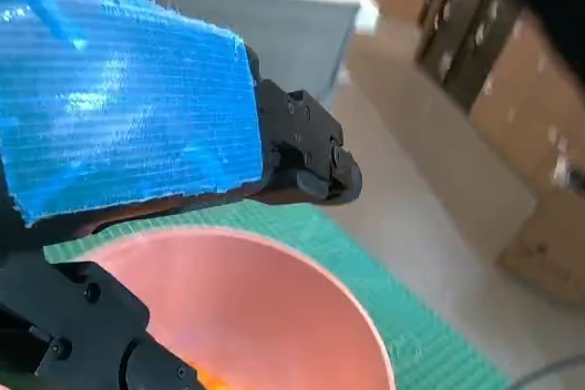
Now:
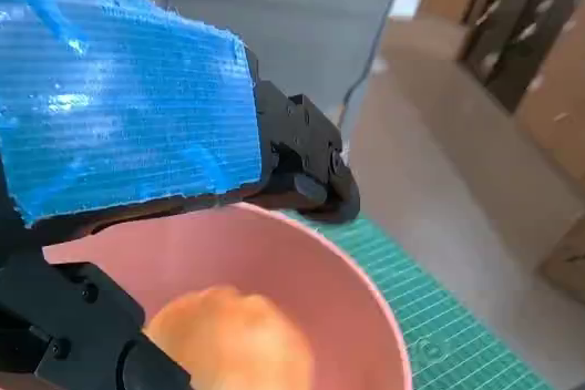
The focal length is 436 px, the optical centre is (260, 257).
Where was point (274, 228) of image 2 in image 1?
[262, 253]
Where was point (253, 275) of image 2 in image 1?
[247, 292]
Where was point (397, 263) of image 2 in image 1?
[370, 271]
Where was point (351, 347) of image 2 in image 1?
[338, 353]
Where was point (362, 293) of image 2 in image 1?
[346, 306]
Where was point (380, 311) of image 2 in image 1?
[362, 322]
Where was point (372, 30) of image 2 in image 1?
[337, 43]
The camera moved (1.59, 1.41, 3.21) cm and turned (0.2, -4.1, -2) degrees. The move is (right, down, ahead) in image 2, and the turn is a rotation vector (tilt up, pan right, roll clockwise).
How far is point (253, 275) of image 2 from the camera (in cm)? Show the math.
Match in image 1: (247, 292)
Lens distortion: small
Without the rotation = (247, 292) rotated by (-0.2, 4.1, 2) degrees = (277, 294)
Disparity in x = 277 - 253 = 24 px
Pixels from centre = 277 - 260 = 17 px
Depth = (focal length * move right - pixels from centre * move ahead) / disparity = (436 * 1.59 - 17 * 3.21) / 24 = (693.24 - 54.57) / 24 = 638.67 / 24 = 26.6 cm
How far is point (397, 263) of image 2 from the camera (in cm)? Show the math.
Match in image 1: (370, 271)
Lens distortion: small
Without the rotation = (370, 271) rotated by (-0.2, 4.1, 2) degrees = (403, 277)
Disparity in y = 277 - 263 = 14 px
Pixels from centre = 277 - 257 = 20 px
Depth = (focal length * move down - pixels from centre * move ahead) / disparity = (436 * 1.41 - 20 * 3.21) / 14 = (614.76 - 64.2) / 14 = 550.56 / 14 = 39.3 cm
